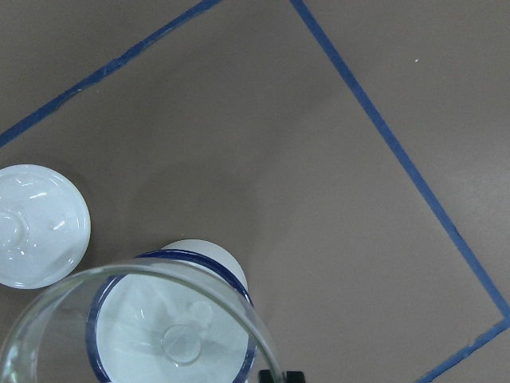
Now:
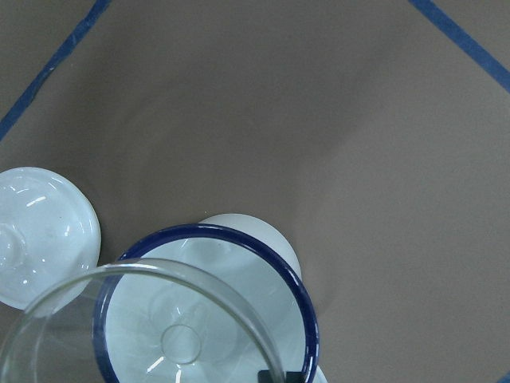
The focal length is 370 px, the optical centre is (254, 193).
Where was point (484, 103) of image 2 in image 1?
[405, 199]
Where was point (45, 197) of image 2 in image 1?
[46, 193]
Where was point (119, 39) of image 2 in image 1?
[144, 82]
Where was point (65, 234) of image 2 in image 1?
[61, 229]
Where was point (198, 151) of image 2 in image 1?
[188, 185]
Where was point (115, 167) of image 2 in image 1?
[115, 183]
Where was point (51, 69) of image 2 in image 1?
[78, 90]
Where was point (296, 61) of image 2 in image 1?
[278, 135]
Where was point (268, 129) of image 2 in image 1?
[247, 181]
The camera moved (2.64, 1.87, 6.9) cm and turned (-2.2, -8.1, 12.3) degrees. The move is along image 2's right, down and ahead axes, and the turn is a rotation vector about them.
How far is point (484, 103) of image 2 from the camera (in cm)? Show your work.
Same point in image 1: (405, 199)
Lens distortion: small
Corrected for the turn = (405, 199) rotated by (2.2, 8.1, -12.3) degrees = (466, 144)
Parallax in y = 144 - 103 = 41 px
Pixels from centre = 144 - 193 = -49 px
Depth = (focal length * move down - pixels from centre * move ahead) / parallax = (370 * 1.87 - (-49) * 6.9) / 41 = (691.9 - (-338.1)) / 41 = 1030 / 41 = 25.1 cm
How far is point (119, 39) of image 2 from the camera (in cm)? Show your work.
Same point in image 1: (144, 82)
Lens distortion: small
Corrected for the turn = (144, 82) rotated by (2.2, 8.1, -12.3) degrees = (176, 91)
Parallax in x = 176 - 119 = 57 px
Pixels from centre = 176 - 254 = -78 px
Depth = (focal length * move right - pixels from centre * move ahead) / parallax = (370 * 2.64 - (-78) * 6.9) / 57 = (976.8 - (-538.2)) / 57 = 1515 / 57 = 26.6 cm
